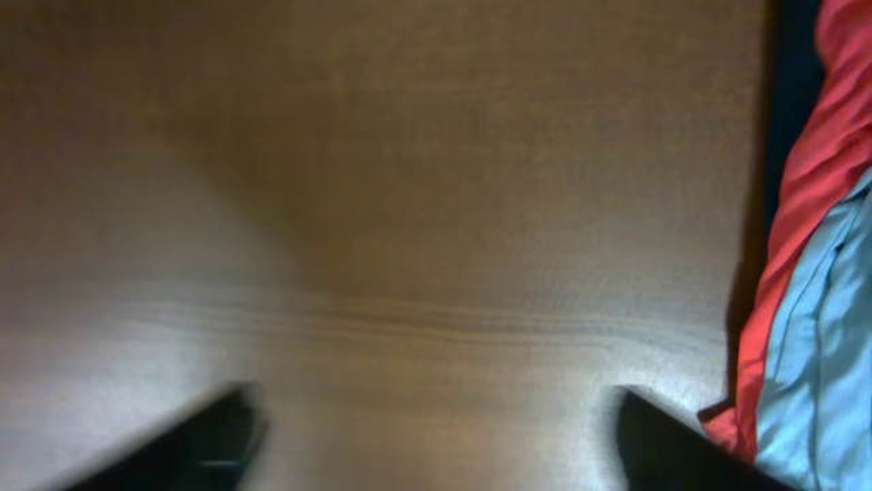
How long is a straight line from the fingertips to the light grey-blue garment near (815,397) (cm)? The gap between the jaw tips and the light grey-blue garment is about 29.9 cm.
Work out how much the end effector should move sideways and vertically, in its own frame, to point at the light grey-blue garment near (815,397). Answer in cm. To center the light grey-blue garment near (815,397) on the tool axis, the gripper moves 23.5 cm to the right and 12.6 cm down.
